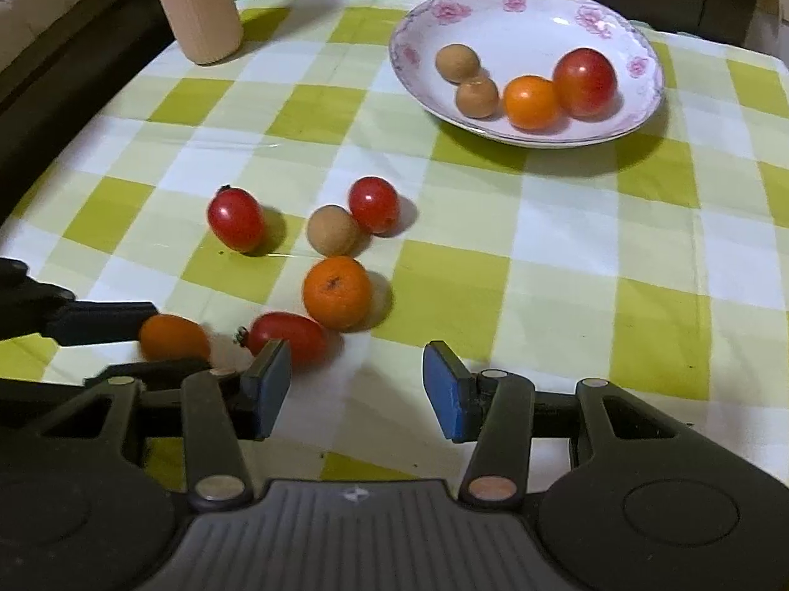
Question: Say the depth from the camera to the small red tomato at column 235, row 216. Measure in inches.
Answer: 9.2 in.

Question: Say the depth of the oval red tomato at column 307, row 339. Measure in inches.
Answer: 7.8 in.

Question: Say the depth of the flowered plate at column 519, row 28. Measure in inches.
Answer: 12.3 in.

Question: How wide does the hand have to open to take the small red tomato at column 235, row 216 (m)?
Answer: 0.035 m.

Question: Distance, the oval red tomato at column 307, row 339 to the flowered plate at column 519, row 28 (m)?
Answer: 0.277 m.

